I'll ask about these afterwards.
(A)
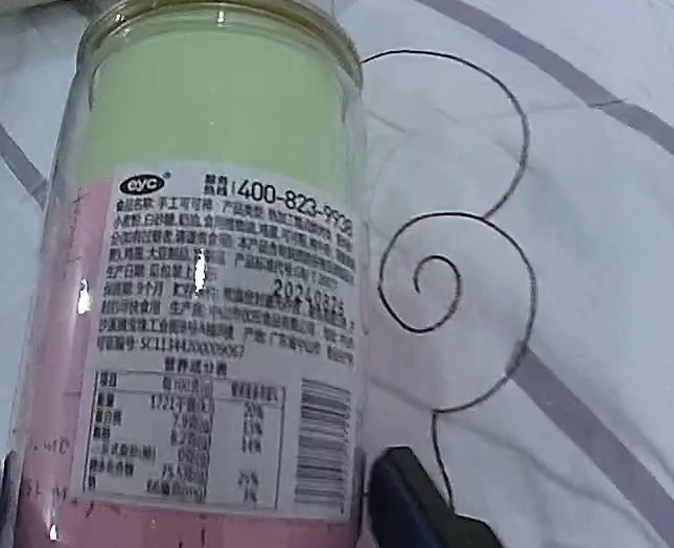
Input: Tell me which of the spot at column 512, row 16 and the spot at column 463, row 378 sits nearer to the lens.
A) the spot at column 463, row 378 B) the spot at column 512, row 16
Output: A) the spot at column 463, row 378
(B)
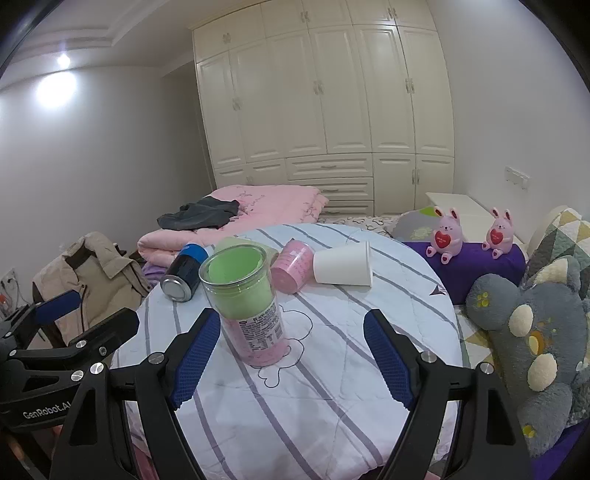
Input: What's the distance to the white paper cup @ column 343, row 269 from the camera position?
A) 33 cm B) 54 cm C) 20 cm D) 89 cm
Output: A) 33 cm
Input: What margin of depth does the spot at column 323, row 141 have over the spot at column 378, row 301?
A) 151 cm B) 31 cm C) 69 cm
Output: A) 151 cm
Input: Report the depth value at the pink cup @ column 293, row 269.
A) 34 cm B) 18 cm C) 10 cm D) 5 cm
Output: A) 34 cm
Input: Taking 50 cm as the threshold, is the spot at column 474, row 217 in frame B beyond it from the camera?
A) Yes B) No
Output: A) Yes
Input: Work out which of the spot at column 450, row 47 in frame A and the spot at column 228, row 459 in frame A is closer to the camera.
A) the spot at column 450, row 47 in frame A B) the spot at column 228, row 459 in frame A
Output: B) the spot at column 228, row 459 in frame A
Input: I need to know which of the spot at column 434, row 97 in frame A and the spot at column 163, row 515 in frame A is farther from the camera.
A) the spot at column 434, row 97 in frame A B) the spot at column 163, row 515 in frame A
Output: A) the spot at column 434, row 97 in frame A
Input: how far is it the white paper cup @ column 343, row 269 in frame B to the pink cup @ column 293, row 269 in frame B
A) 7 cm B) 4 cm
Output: A) 7 cm
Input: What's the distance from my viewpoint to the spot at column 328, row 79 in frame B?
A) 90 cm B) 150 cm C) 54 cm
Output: B) 150 cm
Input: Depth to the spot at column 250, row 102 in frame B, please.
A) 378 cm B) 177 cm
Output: B) 177 cm
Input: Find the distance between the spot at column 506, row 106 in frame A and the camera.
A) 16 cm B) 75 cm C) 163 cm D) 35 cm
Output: A) 16 cm
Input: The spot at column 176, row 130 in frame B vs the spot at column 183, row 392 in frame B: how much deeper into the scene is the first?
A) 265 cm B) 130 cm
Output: A) 265 cm
